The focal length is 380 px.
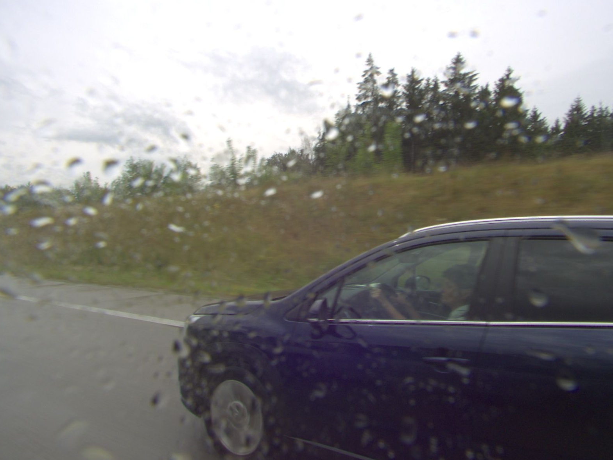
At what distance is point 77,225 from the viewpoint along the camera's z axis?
28.1m

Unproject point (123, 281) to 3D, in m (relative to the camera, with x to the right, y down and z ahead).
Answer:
(-6.63, 1.81, 14.08)

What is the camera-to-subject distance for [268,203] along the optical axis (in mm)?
19951

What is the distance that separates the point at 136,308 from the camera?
829 cm

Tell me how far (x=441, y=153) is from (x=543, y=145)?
17.0 meters

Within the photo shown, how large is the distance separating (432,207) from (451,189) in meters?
1.26

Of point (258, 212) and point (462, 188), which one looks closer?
point (462, 188)

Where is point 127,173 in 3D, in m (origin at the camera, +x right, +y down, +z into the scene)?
(-15.16, -4.61, 32.99)

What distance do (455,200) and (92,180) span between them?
35.6 m

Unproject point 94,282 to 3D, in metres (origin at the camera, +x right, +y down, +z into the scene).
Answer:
(-7.62, 1.80, 13.97)

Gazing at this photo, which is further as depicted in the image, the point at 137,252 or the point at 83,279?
the point at 137,252

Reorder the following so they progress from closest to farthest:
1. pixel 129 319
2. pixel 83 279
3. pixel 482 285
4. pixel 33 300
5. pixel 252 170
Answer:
pixel 482 285 < pixel 129 319 < pixel 33 300 < pixel 83 279 < pixel 252 170

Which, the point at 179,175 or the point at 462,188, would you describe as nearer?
the point at 462,188

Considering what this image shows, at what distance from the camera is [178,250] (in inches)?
750

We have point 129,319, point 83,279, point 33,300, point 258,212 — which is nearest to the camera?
point 129,319

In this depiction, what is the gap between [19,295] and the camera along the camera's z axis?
409 inches

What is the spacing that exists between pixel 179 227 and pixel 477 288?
67.1 ft

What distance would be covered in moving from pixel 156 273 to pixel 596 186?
678 inches

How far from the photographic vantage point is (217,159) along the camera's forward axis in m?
28.1

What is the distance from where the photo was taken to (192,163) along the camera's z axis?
33.2 m

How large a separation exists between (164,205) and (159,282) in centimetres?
1089

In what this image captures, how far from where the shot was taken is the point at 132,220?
25456 millimetres

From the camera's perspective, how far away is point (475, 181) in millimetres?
14870
